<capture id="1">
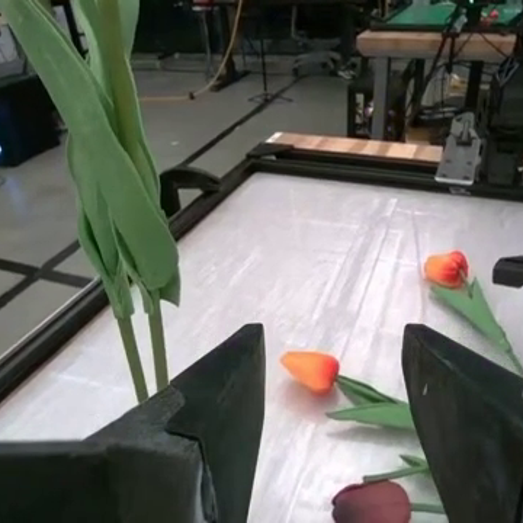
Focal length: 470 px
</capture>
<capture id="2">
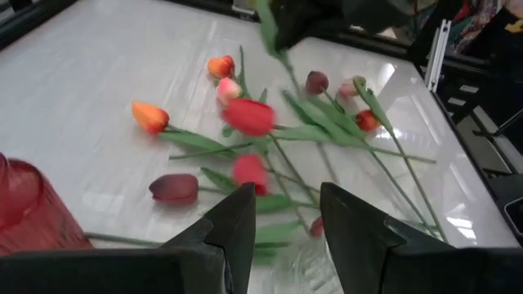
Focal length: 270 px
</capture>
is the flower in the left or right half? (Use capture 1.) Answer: right
